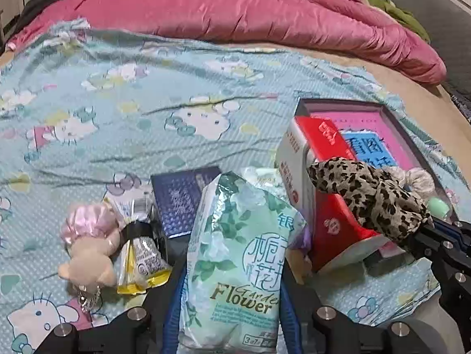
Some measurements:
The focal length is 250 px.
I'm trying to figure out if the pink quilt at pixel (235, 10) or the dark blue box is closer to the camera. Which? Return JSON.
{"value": "dark blue box"}

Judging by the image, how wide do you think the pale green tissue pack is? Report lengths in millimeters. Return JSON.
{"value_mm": 40}

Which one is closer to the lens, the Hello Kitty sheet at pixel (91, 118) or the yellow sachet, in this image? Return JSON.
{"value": "yellow sachet"}

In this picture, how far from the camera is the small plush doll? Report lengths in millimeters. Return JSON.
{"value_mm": 211}

